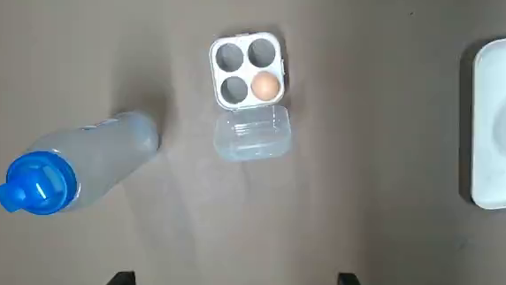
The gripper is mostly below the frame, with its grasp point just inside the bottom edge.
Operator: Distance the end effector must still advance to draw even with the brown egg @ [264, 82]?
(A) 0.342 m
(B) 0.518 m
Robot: (A) 0.342 m
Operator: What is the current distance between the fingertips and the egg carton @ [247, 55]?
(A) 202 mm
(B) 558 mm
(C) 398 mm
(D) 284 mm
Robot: (C) 398 mm
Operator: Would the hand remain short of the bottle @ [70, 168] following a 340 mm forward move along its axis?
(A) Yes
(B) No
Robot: (B) No
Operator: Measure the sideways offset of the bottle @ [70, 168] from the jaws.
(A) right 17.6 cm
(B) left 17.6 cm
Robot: (B) left 17.6 cm
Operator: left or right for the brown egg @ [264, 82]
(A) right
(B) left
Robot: (A) right
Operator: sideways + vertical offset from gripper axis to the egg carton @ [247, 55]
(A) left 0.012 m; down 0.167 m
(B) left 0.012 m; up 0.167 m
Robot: (B) left 0.012 m; up 0.167 m
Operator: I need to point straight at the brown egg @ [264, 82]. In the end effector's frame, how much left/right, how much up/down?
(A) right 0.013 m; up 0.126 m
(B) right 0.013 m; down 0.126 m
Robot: (A) right 0.013 m; up 0.126 m
